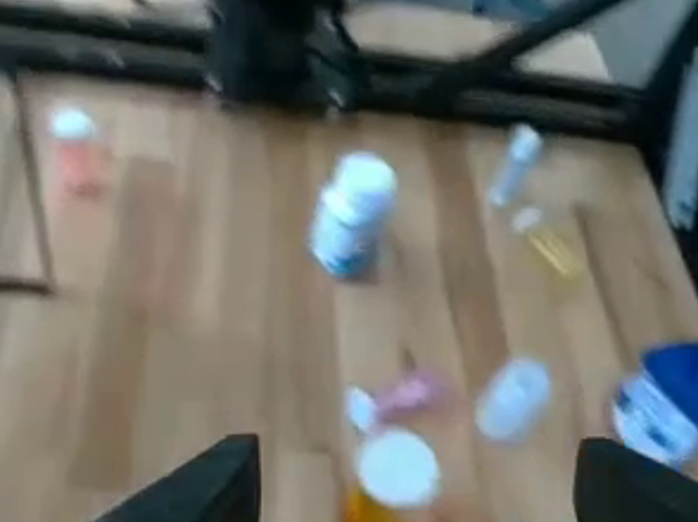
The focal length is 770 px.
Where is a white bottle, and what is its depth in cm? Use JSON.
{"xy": [354, 202], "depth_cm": 54.0}
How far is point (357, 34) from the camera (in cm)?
75.9
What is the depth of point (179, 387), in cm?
51.0
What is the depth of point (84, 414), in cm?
48.5
